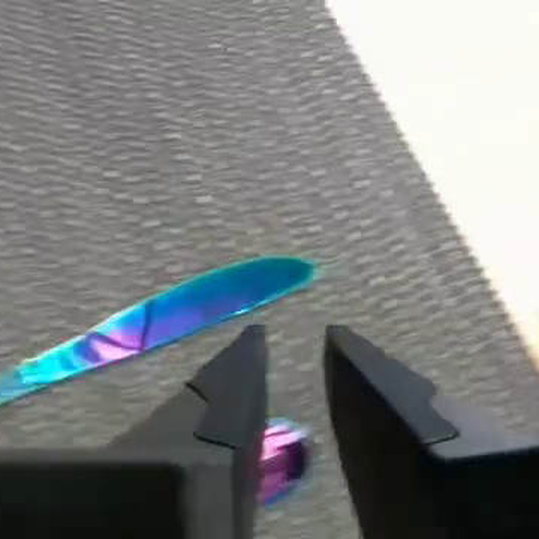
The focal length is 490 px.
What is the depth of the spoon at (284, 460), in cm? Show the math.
Real size ≈ 2.8 cm
Endpoints: (284, 418), (284, 494)
Apparent size = 494 − 418 = 76 px
Depth = focal length × real size ÷ apparent size = 490 × 2.8 ÷ 76 = 18.1 cm
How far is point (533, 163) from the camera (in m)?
0.219
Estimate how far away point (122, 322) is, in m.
0.190
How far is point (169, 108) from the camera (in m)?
0.210
